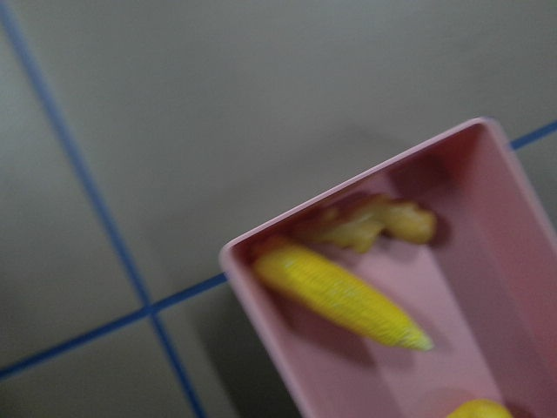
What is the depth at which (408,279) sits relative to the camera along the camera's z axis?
0.412 m

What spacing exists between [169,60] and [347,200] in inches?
9.18

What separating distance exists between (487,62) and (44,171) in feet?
1.547

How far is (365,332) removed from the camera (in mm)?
371

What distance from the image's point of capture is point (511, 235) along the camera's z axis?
0.360 m

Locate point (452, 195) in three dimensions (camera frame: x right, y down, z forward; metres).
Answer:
(0.177, -0.016, 0.411)

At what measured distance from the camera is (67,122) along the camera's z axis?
418 mm

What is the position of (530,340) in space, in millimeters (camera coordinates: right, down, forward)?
(255, 131, 408)

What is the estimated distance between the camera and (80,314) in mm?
418

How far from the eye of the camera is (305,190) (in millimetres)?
419

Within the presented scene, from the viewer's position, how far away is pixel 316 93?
417 mm

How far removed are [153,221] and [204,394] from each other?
0.609 ft

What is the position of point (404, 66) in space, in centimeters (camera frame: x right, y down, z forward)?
(12.9, -14.9, 41.7)

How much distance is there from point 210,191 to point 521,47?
355 millimetres

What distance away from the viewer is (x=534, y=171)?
0.417 meters

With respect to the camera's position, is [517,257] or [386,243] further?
[386,243]

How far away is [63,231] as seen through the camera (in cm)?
41.8

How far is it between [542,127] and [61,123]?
0.497m

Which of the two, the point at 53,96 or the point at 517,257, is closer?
the point at 517,257

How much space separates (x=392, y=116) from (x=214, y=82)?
187mm
